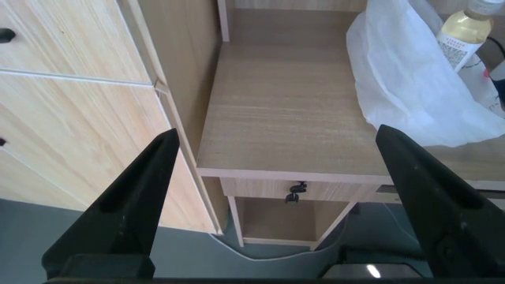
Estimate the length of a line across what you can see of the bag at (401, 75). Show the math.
Actual size: about 21.7 cm
Edges: (355, 85), (480, 59)
Size in pixels = sqrt((480 - 355)^2 + (85 - 59)^2) = 128 px
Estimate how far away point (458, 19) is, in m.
0.38
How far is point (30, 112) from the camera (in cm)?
45.0
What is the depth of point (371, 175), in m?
0.39
